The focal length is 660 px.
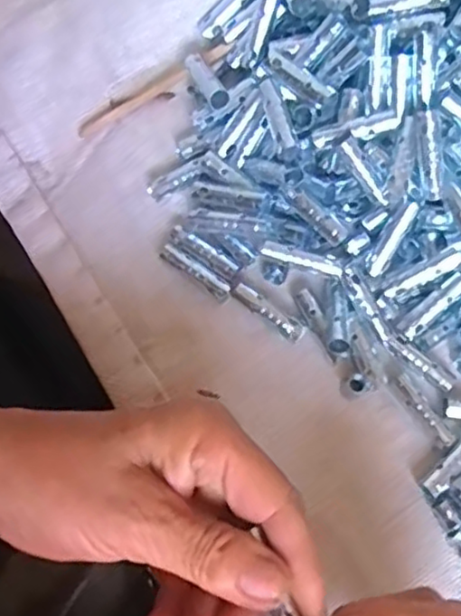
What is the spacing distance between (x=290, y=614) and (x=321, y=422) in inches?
4.23

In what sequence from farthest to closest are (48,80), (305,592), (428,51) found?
(48,80), (428,51), (305,592)

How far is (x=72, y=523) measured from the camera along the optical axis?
21.6 centimetres

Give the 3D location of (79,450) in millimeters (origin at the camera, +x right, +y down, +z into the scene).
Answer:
(-50, 48, 224)

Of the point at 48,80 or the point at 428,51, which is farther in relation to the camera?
the point at 48,80

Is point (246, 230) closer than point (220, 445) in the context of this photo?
No

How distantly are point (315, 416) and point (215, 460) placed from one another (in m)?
0.096

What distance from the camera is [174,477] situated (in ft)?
0.738

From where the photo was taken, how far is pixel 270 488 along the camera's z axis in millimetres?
222

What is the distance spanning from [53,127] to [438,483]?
25.9cm

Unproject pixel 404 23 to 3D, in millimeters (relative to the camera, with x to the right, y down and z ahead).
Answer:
(80, -130, 297)

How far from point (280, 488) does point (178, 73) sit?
228mm

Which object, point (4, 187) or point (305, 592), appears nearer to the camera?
point (305, 592)

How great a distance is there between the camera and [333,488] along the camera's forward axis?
29.8 cm

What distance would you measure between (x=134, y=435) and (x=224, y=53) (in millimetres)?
215

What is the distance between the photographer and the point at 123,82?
14.01 inches

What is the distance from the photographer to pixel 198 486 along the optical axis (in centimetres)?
23.0

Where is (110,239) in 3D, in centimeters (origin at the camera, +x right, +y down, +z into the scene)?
(-6.0, -3.4, 33.6)

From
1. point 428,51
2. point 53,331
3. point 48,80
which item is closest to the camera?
point 428,51

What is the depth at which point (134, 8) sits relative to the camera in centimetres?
33.2

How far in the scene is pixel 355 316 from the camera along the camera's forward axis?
0.311m

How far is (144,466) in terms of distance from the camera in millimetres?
225

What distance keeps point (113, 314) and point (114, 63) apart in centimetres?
13.4
